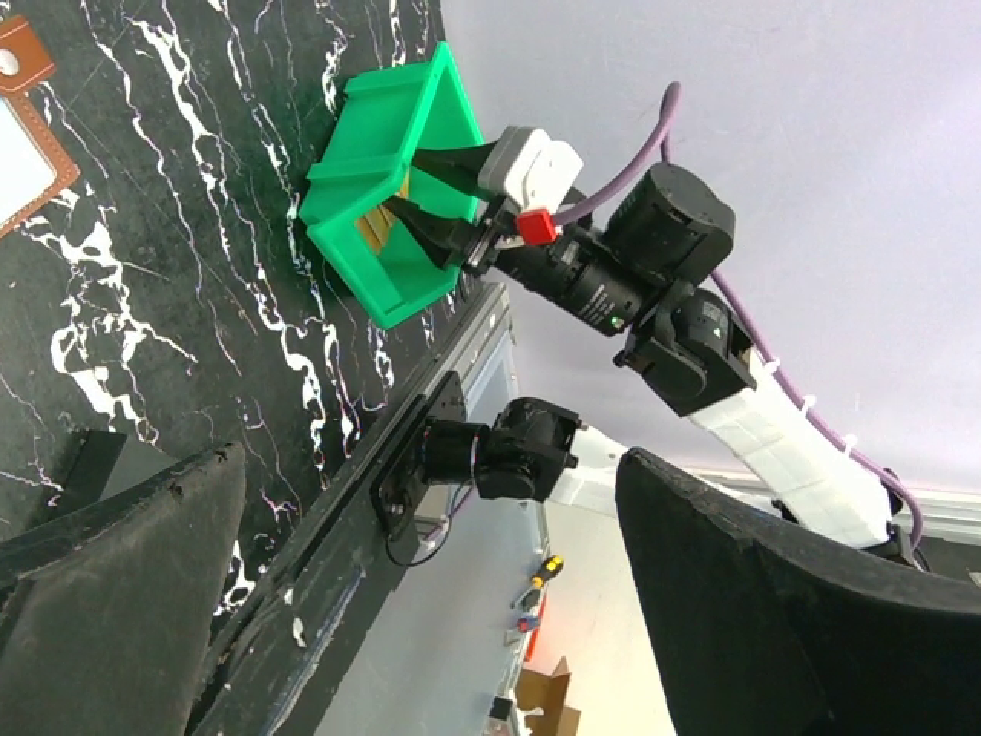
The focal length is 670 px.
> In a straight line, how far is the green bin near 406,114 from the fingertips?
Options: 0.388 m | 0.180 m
0.388 m
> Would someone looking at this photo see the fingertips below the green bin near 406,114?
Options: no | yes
yes
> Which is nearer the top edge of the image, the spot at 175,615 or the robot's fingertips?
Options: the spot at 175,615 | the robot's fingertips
the robot's fingertips
